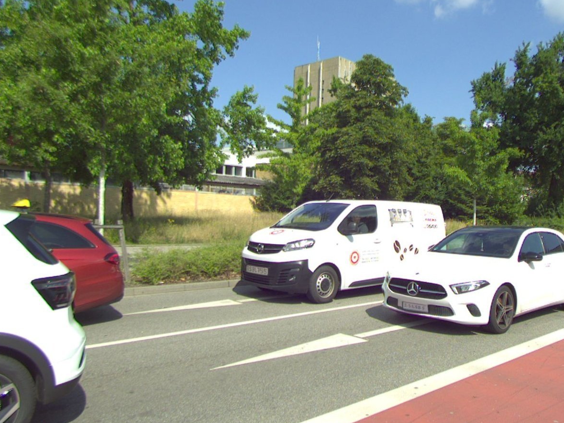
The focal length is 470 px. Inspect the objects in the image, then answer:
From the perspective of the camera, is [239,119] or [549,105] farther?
[549,105]

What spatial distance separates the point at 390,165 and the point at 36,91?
79.4ft

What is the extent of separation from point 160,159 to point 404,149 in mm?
19675

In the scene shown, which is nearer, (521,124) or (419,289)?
(419,289)

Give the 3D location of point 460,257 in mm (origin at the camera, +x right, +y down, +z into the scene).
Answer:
(2625, 652, 6771)

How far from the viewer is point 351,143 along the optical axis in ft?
110

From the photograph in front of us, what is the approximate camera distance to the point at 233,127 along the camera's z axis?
22910 millimetres

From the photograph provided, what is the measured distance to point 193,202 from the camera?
33.3 m

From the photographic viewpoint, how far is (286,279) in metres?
8.11

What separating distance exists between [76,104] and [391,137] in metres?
23.0

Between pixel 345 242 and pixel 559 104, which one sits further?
pixel 559 104

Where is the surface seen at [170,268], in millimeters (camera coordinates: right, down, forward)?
(-2257, 1114, 9837)

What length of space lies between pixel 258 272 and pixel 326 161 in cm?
2536

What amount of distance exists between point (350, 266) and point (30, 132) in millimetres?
10507

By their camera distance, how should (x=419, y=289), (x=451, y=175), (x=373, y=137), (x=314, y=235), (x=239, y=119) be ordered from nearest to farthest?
(x=419, y=289) < (x=314, y=235) < (x=451, y=175) < (x=239, y=119) < (x=373, y=137)

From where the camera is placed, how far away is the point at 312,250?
8.17m

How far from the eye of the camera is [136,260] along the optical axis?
10.2 meters

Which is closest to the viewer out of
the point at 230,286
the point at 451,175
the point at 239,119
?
the point at 230,286

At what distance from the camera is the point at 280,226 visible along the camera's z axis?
30.9 ft

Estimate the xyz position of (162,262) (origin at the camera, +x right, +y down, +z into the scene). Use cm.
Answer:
(-245, 102, 1004)

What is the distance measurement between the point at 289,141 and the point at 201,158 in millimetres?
6594

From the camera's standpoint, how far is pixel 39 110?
906cm

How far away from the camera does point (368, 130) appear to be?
28954mm
